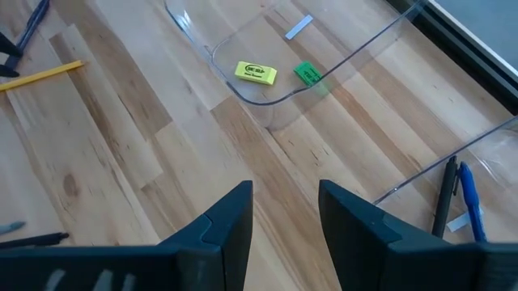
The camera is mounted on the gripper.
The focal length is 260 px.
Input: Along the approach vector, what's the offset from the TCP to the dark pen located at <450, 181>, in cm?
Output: 15 cm along the approach axis.
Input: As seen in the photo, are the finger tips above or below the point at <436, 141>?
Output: The finger tips appear below the point at <436, 141> in the photo.
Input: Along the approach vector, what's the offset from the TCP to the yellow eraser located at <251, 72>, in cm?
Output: 25 cm along the approach axis.
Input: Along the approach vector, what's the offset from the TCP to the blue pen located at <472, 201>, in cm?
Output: 14 cm along the approach axis.
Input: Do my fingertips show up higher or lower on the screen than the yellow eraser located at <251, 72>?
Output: The fingertips are lower in the 2D image.
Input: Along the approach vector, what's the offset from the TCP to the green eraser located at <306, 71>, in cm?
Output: 24 cm along the approach axis.
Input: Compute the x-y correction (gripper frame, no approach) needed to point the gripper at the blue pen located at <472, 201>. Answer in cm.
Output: The sideways and vertical offset from the gripper's axis to the blue pen located at <472, 201> is 20 cm to the right and 9 cm down.
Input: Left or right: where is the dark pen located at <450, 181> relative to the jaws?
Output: It's right for the dark pen located at <450, 181>.
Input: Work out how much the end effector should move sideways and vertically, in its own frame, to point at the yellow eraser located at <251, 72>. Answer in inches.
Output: You'd move 1 in to the left and 1 in up.
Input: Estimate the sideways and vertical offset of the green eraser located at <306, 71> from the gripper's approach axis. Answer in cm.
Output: The sideways and vertical offset from the gripper's axis to the green eraser located at <306, 71> is 4 cm to the right and 3 cm up.
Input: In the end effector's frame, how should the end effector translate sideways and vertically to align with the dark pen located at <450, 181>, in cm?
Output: To line the gripper up with the dark pen located at <450, 181> in its own frame, it should move 19 cm to the right and 8 cm down.
